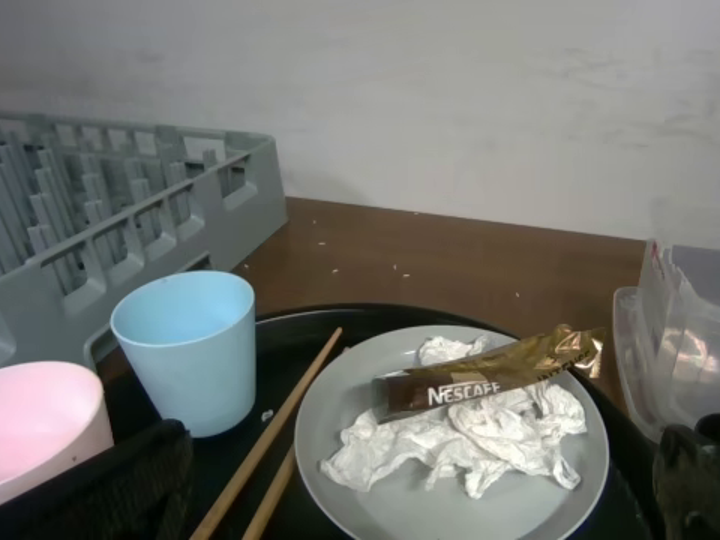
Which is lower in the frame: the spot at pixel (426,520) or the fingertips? the spot at pixel (426,520)
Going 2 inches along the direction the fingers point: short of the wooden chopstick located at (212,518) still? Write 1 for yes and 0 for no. 1
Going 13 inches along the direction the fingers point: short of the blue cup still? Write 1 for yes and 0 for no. 0
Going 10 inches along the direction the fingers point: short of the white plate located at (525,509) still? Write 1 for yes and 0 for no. 0
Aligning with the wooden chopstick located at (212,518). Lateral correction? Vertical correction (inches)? left by 4.2 inches, then down by 5.9 inches
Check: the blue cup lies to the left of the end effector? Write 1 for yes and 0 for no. 1
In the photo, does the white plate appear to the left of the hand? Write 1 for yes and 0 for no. 0
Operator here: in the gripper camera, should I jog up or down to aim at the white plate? down
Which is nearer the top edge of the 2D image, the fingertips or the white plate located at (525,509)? the fingertips
